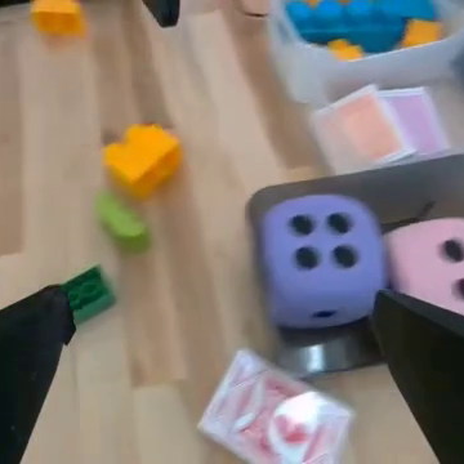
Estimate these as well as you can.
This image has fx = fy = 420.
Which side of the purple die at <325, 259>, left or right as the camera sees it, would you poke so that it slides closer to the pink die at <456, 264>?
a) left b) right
a
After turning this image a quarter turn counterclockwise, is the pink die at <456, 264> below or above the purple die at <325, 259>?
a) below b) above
b
